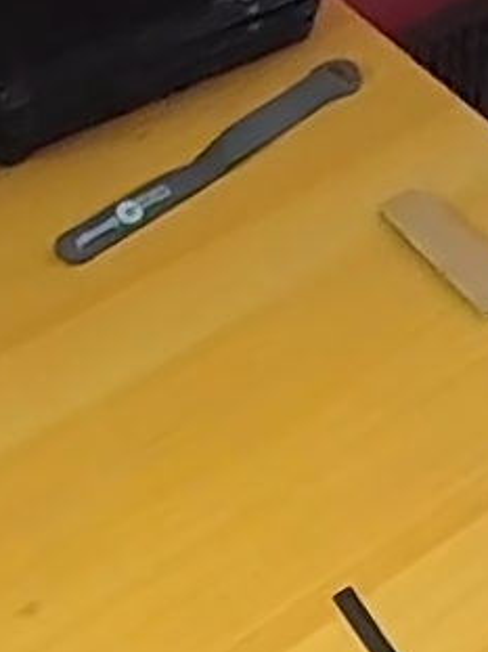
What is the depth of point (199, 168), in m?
0.62
